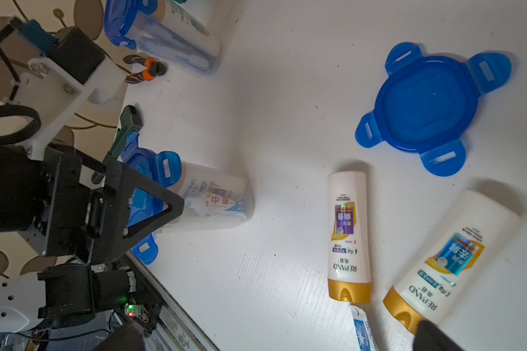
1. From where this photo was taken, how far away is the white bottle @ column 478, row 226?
About 20.4 centimetres
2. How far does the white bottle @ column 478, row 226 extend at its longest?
About 11.6 centimetres
